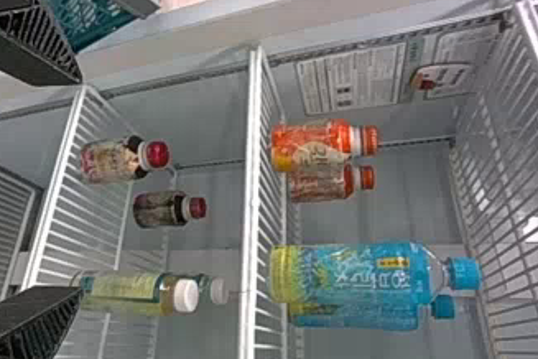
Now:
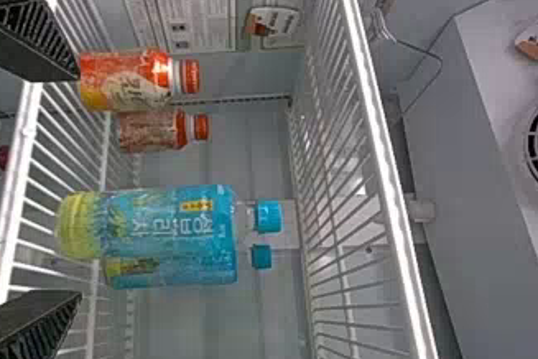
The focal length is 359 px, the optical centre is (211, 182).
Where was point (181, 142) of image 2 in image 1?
[348, 192]
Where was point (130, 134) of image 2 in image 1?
[301, 186]
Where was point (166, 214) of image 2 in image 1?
[365, 269]
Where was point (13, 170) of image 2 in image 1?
[248, 234]
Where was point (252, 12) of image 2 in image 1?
[419, 71]
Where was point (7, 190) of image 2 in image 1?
[245, 250]
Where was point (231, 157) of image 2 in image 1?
[388, 200]
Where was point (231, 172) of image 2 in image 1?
[389, 215]
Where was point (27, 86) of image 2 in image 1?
[249, 167]
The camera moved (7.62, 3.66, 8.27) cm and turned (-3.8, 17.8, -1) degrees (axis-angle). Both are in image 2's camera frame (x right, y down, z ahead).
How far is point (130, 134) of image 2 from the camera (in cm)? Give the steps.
Match in image 1: (301, 186)
Lens distortion: small
With the camera's turn undone = (301, 186) rotated by (3.8, -17.8, 1) degrees = (188, 163)
Shift in x = 188 - 130 = 58 px
Pixels from centre = 188 - 211 = -23 px
Depth = (focal length · move right - pixels from centre · move ahead) / shift = (359 · 7.62 - (-23) · 8.27) / 58 = (2735.58 - (-190.21)) / 58 = 2925.79 / 58 = 50.4 cm
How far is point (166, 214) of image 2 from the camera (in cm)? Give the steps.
Match in image 1: (365, 269)
Lens distortion: small
With the camera's turn undone = (365, 269) rotated by (3.8, -17.8, 1) degrees = (243, 240)
Shift in x = 243 - 166 = 77 px
Pixels from centre = 243 - 211 = 32 px
Depth = (focal length · move right - pixels from centre · move ahead) / shift = (359 · 7.62 - 32 · 8.27) / 77 = (2735.58 - 264.64) / 77 = 2470.94 / 77 = 32.1 cm
